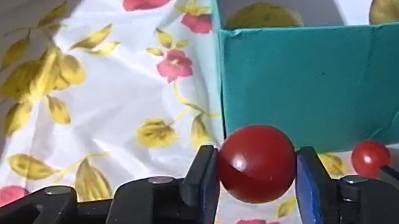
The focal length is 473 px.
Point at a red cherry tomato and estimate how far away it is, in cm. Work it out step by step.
Pixel: (258, 164)
Edges: (257, 125), (257, 203)
Size in the image = 203 - 125 = 78 px
Real size: about 2.5 cm
Depth = focal length * real size / size in the image = 473 * 2.5 / 78 = 15.2 cm
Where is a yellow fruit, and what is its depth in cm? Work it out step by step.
Pixel: (264, 15)
Edges: (231, 16), (298, 13)
Size in the image = sqrt((298 - 231)^2 + (16 - 13)^2) = 67 px
Real size: about 4.8 cm
Depth = focal length * real size / size in the image = 473 * 4.8 / 67 = 33.9 cm
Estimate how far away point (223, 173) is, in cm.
14.1
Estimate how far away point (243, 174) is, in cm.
13.9
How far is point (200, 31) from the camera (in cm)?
38.7
